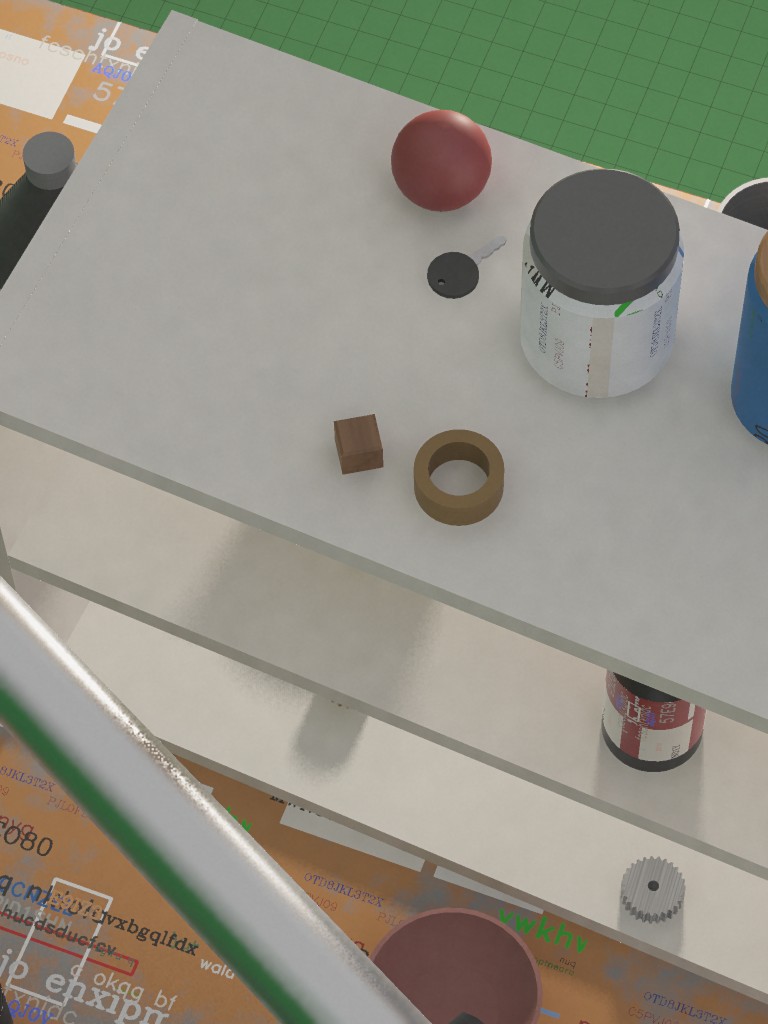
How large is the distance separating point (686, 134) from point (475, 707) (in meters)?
1.429

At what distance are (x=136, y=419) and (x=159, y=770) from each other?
0.231m

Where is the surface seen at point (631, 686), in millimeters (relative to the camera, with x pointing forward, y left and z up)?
(1739, -132, -93)

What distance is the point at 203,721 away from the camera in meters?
2.037

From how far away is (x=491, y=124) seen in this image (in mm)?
3177

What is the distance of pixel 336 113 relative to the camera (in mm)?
1823

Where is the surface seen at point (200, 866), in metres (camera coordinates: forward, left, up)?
(1.550, 0.087, -0.168)

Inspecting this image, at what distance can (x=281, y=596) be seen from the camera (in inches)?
73.95

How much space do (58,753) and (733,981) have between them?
0.539 m

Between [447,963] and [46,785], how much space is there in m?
0.277

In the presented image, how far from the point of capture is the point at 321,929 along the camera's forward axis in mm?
1532

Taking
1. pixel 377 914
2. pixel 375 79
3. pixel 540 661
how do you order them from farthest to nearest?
pixel 375 79, pixel 377 914, pixel 540 661

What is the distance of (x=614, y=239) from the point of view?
5.428ft

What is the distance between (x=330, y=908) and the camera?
1994 mm

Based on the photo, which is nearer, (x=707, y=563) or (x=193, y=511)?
(x=707, y=563)

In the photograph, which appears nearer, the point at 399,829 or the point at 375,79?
the point at 399,829

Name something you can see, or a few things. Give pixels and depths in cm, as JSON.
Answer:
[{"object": "key", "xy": [459, 270], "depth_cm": 176.8}, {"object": "ball", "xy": [441, 160], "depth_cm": 174.6}]

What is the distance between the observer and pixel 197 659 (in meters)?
2.058
